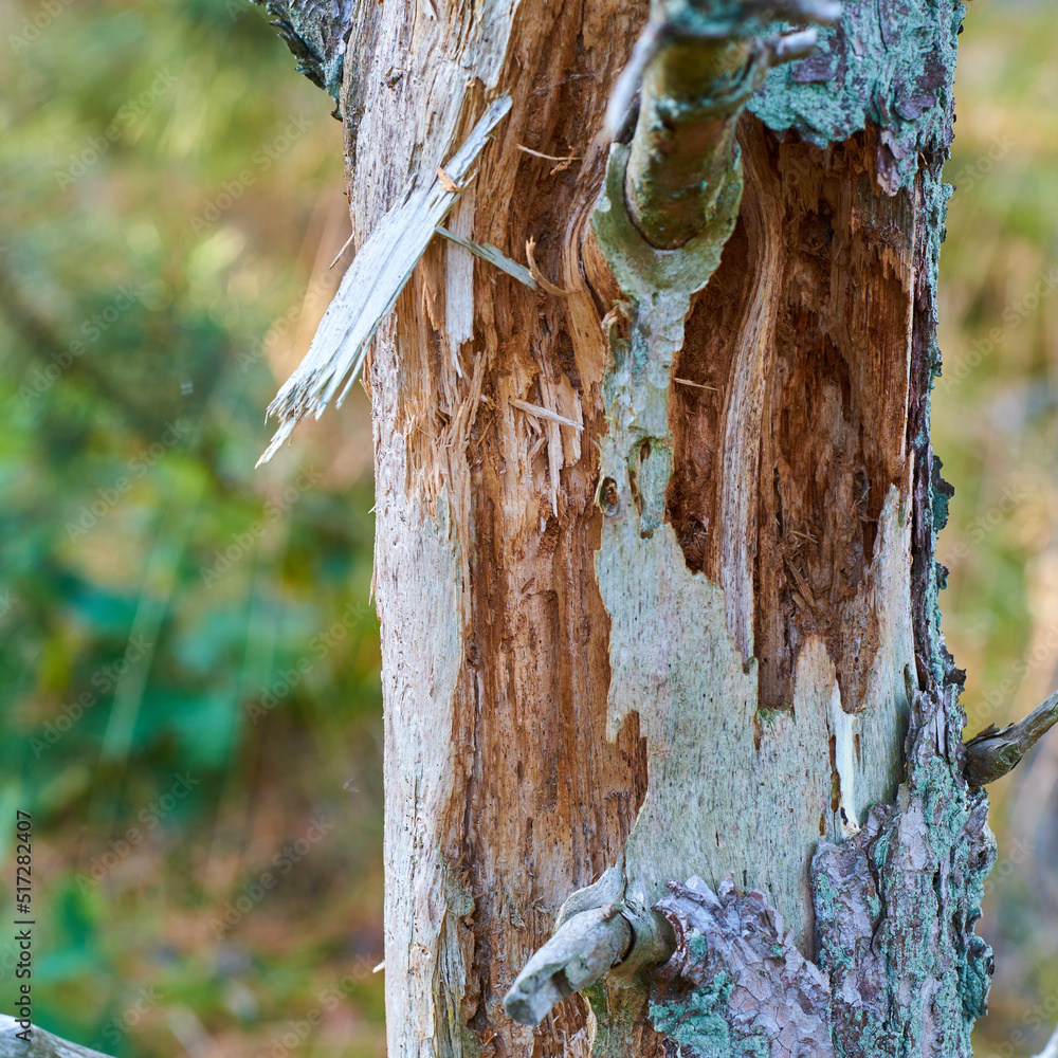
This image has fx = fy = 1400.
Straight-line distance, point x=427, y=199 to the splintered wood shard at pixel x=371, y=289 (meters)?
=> 0.036m or so.
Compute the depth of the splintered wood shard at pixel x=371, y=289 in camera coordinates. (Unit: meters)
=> Estimated at 0.473m.
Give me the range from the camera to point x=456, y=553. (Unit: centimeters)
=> Depth: 49.8cm.
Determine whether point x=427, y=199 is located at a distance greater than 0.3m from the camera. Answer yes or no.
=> yes
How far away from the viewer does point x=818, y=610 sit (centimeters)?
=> Around 51.2cm.
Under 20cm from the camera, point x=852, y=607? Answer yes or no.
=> no
